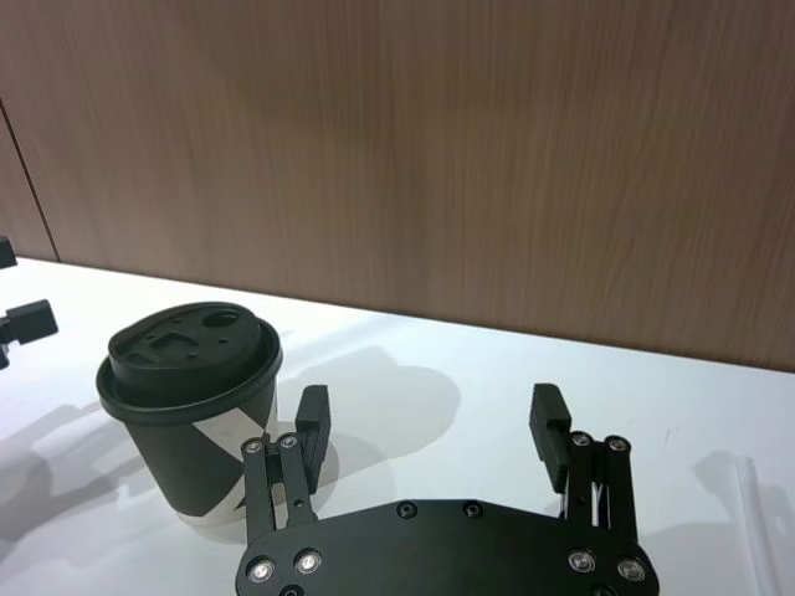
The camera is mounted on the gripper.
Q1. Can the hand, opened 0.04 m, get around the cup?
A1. nope

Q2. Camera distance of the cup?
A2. Relative to the camera, the cup sits at a depth of 0.223 m.

